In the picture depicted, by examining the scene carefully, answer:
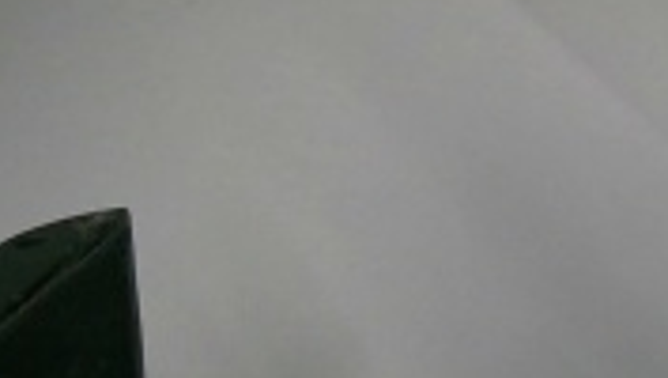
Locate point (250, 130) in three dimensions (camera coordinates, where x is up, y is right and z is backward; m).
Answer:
(0.012, -0.017, -0.177)

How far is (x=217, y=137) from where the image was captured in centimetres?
17.8

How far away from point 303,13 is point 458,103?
0.047 meters

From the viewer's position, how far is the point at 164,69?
0.191 metres

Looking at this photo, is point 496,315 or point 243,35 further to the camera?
point 243,35

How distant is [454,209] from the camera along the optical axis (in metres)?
0.159

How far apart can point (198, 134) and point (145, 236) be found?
0.084ft

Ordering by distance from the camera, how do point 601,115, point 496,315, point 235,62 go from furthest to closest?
point 235,62, point 601,115, point 496,315

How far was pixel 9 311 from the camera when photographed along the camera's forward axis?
7.1 cm

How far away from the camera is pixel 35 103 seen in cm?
19.0

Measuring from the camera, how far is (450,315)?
146 millimetres

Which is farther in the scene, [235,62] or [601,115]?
[235,62]

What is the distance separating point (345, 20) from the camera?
0.193m

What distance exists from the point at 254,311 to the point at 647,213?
0.250ft

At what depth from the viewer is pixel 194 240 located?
163 mm

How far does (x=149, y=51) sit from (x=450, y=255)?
8.8 cm

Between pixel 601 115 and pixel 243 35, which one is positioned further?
pixel 243 35

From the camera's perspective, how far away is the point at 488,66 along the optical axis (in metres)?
0.179

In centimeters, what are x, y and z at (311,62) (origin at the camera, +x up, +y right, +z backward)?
(2.8, -0.4, -18.7)

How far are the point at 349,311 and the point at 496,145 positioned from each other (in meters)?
0.047

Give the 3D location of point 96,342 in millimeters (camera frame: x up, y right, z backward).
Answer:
(-14, -22, -81)

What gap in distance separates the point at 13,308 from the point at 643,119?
13.2cm

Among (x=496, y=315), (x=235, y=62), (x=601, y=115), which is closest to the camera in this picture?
(x=496, y=315)
